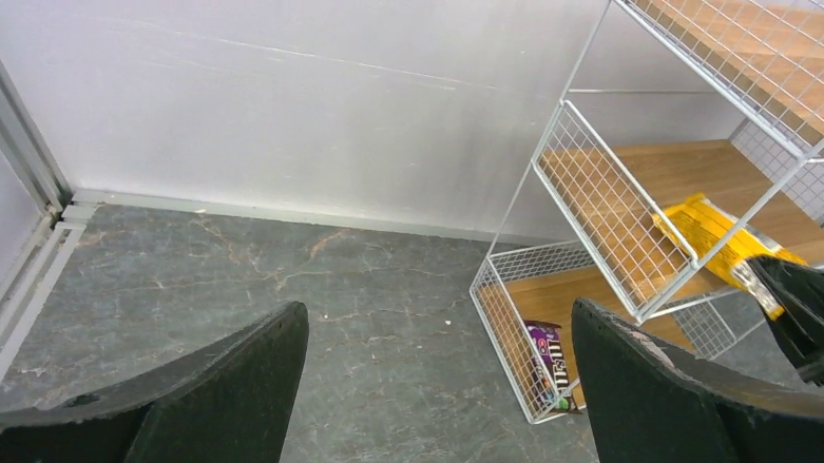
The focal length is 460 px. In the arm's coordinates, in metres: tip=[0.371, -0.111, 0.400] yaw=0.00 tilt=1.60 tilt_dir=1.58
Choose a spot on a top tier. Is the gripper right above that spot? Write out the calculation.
Top tier: pixel (796, 62)
Spot straight below the gripper: below the picture
Error right in the picture ≈ 0.197 m
Error up in the picture ≈ 0.165 m
Picture right, in the arm's axes = (cos(yaw), sin(yaw)) = (cos(0.00), sin(0.00)) = (1.000, 0.000)
Picture up, in the arm's axes = (-sin(yaw), cos(yaw)) = (0.000, 1.000)
Move = error right * picture right + error up * picture up = 0.197 * (1.000, 0.000) + 0.165 * (0.000, 1.000) = (0.197, 0.165) m
Goal = tip + move = (0.371, -0.111) + (0.197, 0.165) = (0.568, 0.054) m
Distance to move = sqrt(0.197^2 + 0.165^2) = 0.257 m
Lined up (within 0.02 m)? 0.257 >= 0.02, so no
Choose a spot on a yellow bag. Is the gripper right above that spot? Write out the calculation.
Yellow bag: pixel (702, 222)
Spot straight below the gripper: below the picture
Error right in the picture ≈ 0.253 m
Error up in the picture ≈ 0.192 m
Picture right, in the arm's axes = (cos(yaw), sin(yaw)) = (cos(0.00), sin(0.00)) = (1.000, 0.000)
Picture up, in the arm's axes = (-sin(yaw), cos(yaw)) = (0.000, 1.000)
Move = error right * picture right + error up * picture up = 0.253 * (1.000, 0.000) + 0.192 * (0.000, 1.000) = (0.253, 0.192) m
Goal = tip + move = (0.371, -0.111) + (0.253, 0.192) = (0.624, 0.081) m
Distance to move = sqrt(0.253^2 + 0.192^2) = 0.318 m
Lined up (within 0.02 m)? 0.318 >= 0.02, so no
